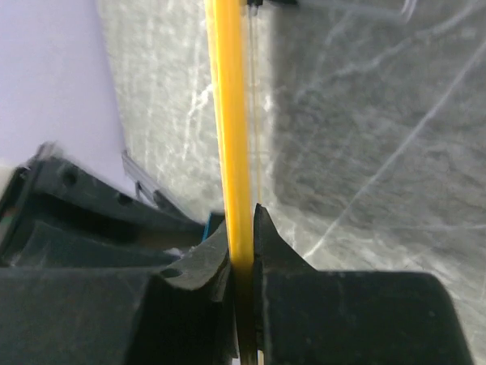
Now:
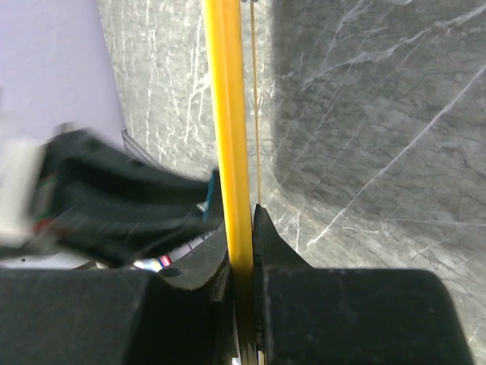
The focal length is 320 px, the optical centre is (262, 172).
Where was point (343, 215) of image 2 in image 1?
[337, 225]
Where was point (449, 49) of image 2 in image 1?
[429, 57]
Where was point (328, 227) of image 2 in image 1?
[323, 238]
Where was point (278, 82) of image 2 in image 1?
[271, 96]
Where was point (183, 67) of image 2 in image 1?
[182, 86]
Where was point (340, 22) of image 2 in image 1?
[328, 36]
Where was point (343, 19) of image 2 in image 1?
[330, 33]
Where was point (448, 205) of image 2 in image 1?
[437, 209]
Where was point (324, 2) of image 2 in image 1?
[313, 19]
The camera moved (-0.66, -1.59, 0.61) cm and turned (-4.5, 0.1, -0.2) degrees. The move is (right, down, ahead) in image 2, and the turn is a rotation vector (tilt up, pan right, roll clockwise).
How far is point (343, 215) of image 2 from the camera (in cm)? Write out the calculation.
In image 1: (337, 225)
Lens distortion: small
Without the rotation = (337, 225) rotated by (4.5, -0.1, 0.2) degrees = (336, 200)
Disparity in y = 200 - 215 = -15 px
Pixels from centre = 200 - 172 = 28 px
Depth = (focal length × move down - pixels from centre × move ahead) / disparity = (320 × (-1.59) - 28 × 0.61) / (-15) = (-508.8 - 17.08) / (-15) = -525.88 / (-15) = 35.1 cm
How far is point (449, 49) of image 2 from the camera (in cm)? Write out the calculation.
In image 1: (429, 57)
Lens distortion: small
Without the rotation = (429, 57) rotated by (4.5, -0.1, 0.2) degrees = (434, 28)
Disparity in y = 28 - 49 = -21 px
Pixels from centre = 28 - 172 = -144 px
Depth = (focal length × move down - pixels from centre × move ahead) / disparity = (320 × (-1.59) - (-144) × 0.61) / (-21) = (-508.8 - (-87.84)) / (-21) = -420.96 / (-21) = 20.0 cm
